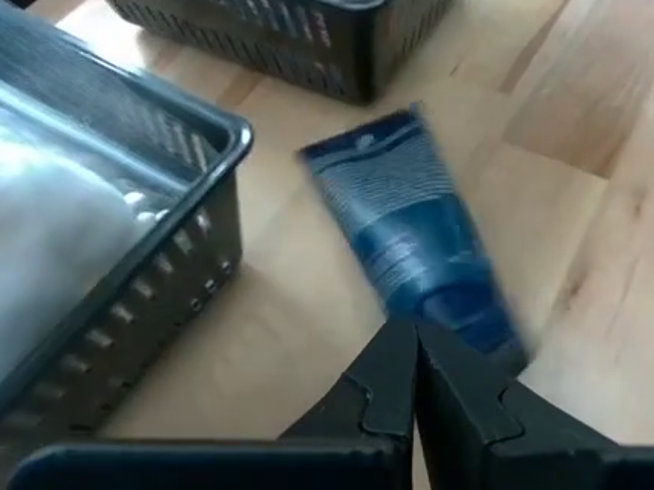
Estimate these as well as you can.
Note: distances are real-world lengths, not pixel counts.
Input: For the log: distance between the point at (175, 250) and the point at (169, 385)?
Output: 4.9 centimetres
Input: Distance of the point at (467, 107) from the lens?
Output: 18.0 centimetres
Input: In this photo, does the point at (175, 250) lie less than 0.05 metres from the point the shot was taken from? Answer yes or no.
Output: no
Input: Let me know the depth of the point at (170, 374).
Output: 14.6 centimetres
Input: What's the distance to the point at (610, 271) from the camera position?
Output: 13.9 centimetres
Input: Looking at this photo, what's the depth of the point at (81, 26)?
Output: 24.1 centimetres
